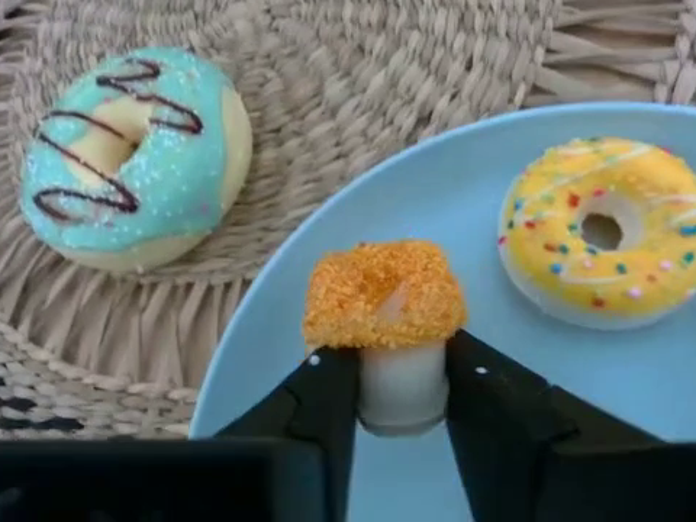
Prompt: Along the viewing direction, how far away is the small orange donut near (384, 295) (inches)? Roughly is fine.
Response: Approximately 4 in

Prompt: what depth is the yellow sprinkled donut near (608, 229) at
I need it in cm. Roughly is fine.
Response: Approximately 11 cm

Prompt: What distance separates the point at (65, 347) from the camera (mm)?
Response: Approximately 163 mm

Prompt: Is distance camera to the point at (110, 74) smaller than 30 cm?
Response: Yes

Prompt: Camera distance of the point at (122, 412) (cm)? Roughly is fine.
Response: Approximately 15 cm

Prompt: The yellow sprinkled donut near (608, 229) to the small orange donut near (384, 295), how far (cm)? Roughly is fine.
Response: Approximately 6 cm

